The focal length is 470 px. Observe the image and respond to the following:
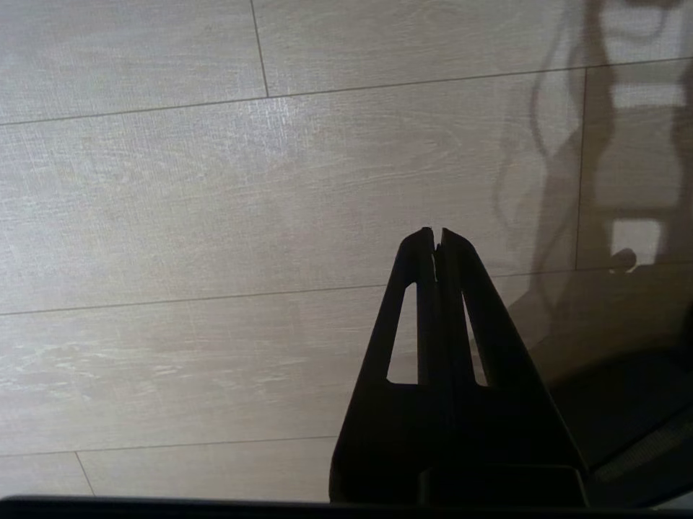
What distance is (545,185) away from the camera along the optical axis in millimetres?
437

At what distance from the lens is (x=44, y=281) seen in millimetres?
540

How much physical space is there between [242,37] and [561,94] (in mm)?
288

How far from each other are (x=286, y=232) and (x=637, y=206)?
350 millimetres

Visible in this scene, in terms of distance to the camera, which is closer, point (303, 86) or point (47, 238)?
point (303, 86)

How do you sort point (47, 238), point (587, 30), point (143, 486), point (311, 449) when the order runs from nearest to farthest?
point (587, 30) → point (47, 238) → point (311, 449) → point (143, 486)

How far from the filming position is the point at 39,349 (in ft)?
1.887

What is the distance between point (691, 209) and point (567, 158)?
139mm

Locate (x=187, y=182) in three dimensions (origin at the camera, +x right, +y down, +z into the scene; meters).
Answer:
(-0.154, -0.076, 0.478)

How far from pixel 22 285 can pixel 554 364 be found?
0.594 meters

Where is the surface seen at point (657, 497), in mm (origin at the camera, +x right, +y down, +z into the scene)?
(195, 150, 272)

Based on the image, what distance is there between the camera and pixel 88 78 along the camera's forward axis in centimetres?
45.4

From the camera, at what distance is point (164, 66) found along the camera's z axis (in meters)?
0.441

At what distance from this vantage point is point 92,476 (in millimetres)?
641

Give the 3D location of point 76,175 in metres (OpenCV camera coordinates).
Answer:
(-0.264, -0.083, 0.490)

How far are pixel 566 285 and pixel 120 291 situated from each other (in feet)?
1.565

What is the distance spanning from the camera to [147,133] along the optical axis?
1.528 ft

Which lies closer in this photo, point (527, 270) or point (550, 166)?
point (550, 166)

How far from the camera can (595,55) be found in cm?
39.1

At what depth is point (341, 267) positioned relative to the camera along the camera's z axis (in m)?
0.493

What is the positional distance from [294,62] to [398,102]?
0.322 ft

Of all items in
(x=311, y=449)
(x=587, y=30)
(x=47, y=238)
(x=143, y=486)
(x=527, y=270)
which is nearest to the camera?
(x=587, y=30)
